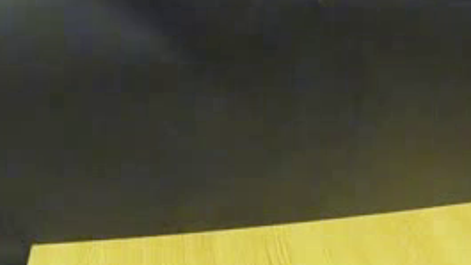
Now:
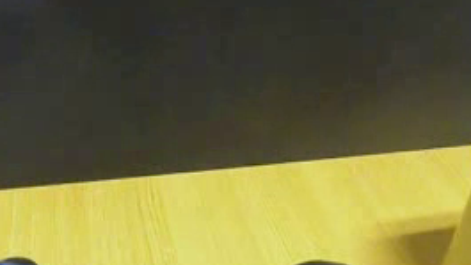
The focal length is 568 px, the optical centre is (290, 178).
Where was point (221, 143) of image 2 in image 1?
[351, 190]
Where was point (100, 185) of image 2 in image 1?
[231, 232]
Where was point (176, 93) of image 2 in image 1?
[311, 144]
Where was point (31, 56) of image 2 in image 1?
[169, 109]
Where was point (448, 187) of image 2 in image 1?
out of view
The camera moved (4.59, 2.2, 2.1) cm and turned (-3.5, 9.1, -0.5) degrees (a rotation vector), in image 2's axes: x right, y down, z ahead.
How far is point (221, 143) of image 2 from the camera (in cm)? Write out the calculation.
Same point in image 1: (351, 190)
Lens distortion: too large to triangulate
Estimated depth ≈ 65.9 cm
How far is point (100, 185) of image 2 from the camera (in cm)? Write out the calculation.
Same point in image 1: (231, 232)
Lens distortion: too large to triangulate
Estimated depth ≈ 65.0 cm
